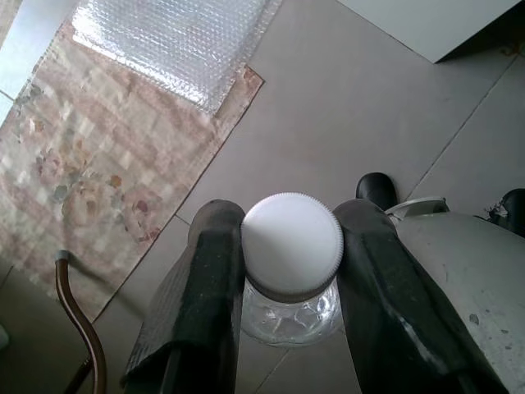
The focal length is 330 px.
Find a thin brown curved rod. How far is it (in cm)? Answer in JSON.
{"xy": [74, 311], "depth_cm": 60.9}
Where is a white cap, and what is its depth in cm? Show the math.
Pixel: (292, 235)
Edge pixels: (284, 193), (302, 300)
Span in pixels = √((302 − 284)² + (300 − 193)²) = 109 px
Actual span ≈ 2.7 cm
Depth = focal length × actual span / span in pixels = 330 × 2.7 / 109 = 8.2 cm
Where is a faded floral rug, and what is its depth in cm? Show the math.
Pixel: (104, 152)
Edge pixels: (21, 93), (180, 203)
Span in pixels = √((180 − 21)² + (203 − 93)²) = 193 px
Actual span ≈ 40.0 cm
Depth = focal length × actual span / span in pixels = 330 × 40.0 / 193 = 68.4 cm
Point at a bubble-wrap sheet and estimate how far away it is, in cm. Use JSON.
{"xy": [192, 45], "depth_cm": 59.9}
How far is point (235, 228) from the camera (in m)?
0.079
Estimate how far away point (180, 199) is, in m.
0.659
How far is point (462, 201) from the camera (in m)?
0.591
